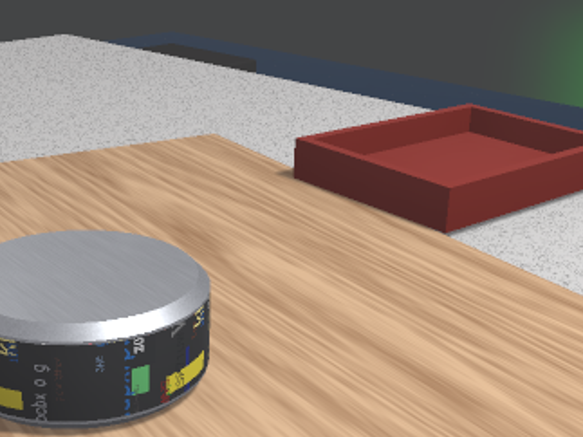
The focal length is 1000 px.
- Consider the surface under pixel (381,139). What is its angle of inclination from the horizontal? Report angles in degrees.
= 89
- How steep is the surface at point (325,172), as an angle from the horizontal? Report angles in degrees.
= 90
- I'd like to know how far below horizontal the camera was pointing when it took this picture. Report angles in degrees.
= 20
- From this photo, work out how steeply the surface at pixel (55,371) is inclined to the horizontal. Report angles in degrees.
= 90
